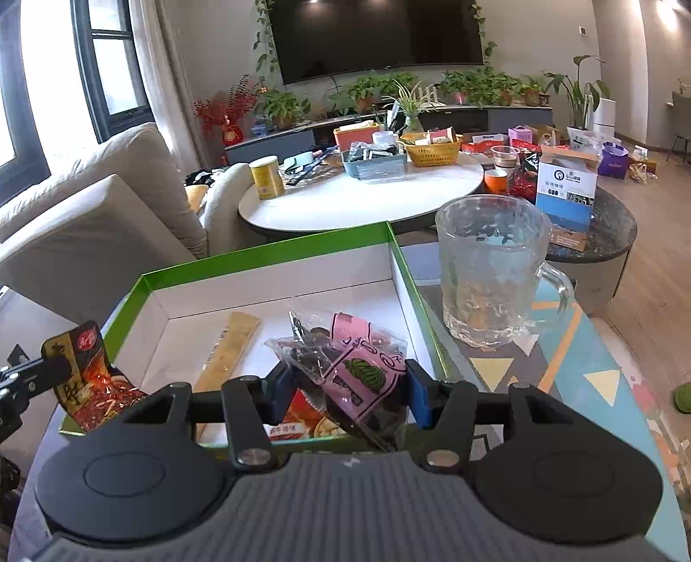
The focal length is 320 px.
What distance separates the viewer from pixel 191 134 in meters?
1.995

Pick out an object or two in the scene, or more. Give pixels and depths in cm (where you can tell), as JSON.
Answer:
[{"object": "pink bag", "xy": [363, 372], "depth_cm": 11.4}, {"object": "red packet", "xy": [93, 381]}, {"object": "green box", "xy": [268, 255], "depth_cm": 30.2}]

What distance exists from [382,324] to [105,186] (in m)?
0.511

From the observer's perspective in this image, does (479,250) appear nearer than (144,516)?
No

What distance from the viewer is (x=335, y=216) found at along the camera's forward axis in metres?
0.715

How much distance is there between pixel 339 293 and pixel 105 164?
0.536 m

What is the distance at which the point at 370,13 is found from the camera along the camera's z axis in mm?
1666

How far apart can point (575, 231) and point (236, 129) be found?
230.6cm

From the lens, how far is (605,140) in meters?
1.703

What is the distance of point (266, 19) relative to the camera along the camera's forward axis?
1.652m

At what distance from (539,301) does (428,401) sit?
235mm

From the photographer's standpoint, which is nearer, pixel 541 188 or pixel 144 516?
pixel 144 516

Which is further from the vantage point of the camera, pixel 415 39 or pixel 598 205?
pixel 415 39

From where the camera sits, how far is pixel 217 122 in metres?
2.037

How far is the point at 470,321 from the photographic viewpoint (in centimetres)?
23.2

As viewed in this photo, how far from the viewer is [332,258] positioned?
0.307 meters

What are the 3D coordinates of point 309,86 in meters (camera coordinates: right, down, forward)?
(-0.299, -1.494, 2.032)

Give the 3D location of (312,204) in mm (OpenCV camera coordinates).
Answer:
(-95, -213, 797)
